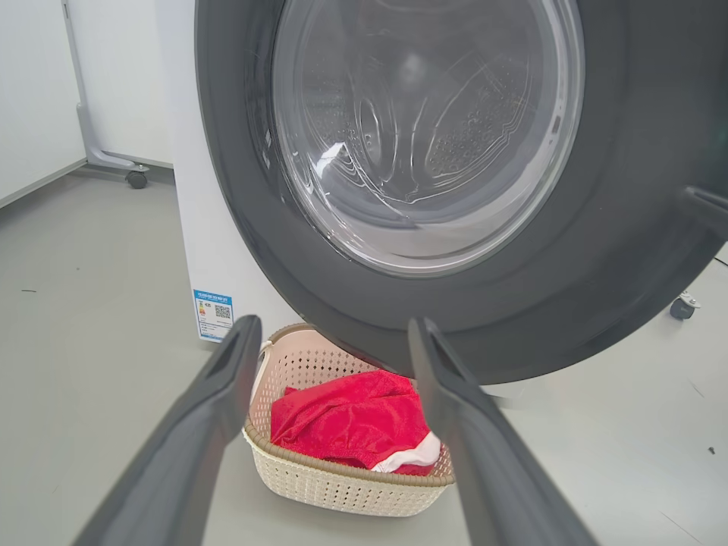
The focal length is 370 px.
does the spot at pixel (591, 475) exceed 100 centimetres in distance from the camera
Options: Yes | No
No
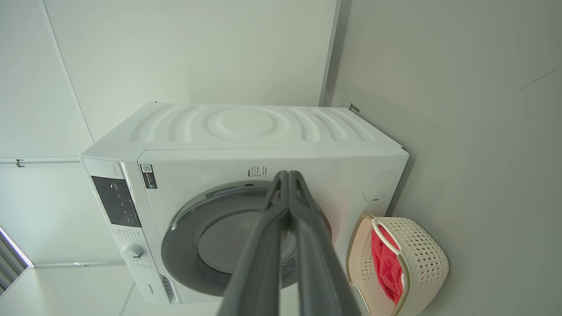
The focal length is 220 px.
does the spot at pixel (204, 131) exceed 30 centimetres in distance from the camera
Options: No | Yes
Yes
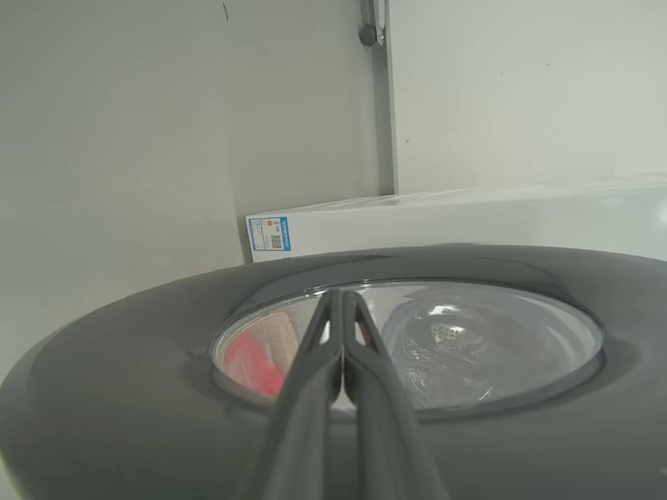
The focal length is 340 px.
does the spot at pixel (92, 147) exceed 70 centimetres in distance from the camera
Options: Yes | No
No
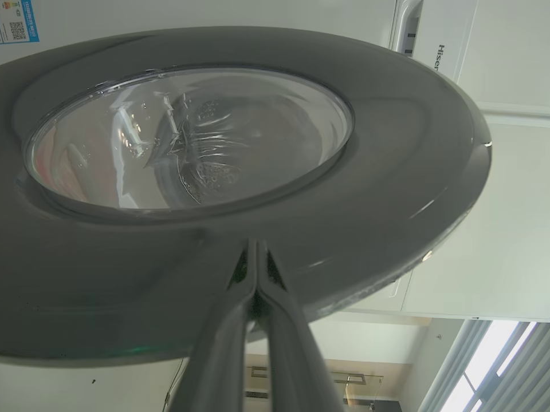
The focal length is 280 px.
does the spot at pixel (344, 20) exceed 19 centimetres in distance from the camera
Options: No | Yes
Yes
